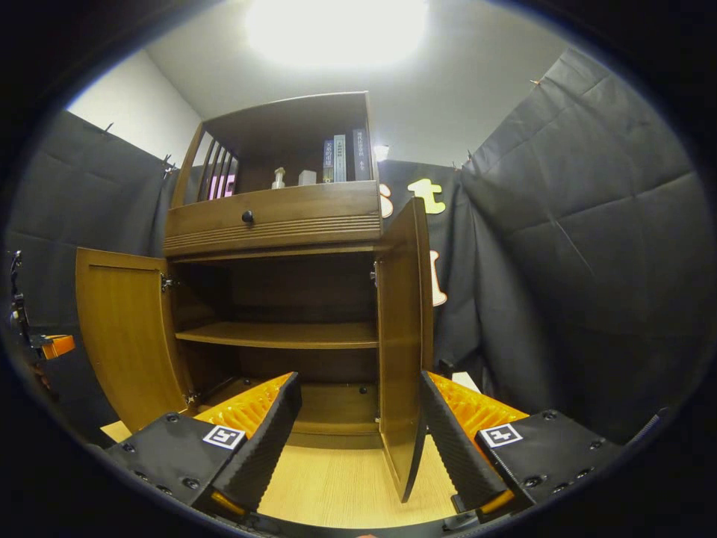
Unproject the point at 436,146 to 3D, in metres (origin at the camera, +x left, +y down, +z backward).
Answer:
(-0.517, -0.928, -1.353)

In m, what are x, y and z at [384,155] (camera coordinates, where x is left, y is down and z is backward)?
(-0.161, -0.817, -1.358)

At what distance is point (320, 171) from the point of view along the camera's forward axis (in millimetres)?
833

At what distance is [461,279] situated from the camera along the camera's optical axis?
1180mm

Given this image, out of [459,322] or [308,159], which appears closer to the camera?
[308,159]

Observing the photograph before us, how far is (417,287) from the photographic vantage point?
20.3cm

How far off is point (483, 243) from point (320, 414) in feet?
3.579

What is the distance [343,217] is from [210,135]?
2.431 feet

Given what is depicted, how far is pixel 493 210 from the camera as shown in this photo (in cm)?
96.4

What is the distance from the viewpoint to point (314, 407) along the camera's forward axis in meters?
0.568

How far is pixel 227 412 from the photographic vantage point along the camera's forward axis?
85mm

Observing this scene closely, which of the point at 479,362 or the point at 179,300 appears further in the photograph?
the point at 479,362

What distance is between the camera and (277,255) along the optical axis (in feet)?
1.602

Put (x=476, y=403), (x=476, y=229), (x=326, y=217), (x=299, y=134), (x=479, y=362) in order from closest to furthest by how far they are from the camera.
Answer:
(x=476, y=403) → (x=326, y=217) → (x=299, y=134) → (x=479, y=362) → (x=476, y=229)

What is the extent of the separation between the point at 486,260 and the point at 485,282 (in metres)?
0.119

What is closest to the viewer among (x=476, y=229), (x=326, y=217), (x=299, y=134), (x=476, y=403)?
(x=476, y=403)

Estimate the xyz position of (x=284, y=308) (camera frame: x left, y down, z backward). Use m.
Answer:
(0.258, 0.155, -0.804)

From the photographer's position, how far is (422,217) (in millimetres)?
199

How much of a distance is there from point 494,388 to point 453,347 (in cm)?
34.3

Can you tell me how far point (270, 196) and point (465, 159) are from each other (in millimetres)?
1433

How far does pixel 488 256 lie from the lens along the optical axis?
103.4cm

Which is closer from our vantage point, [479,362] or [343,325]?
[343,325]

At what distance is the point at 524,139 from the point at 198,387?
4.866 feet
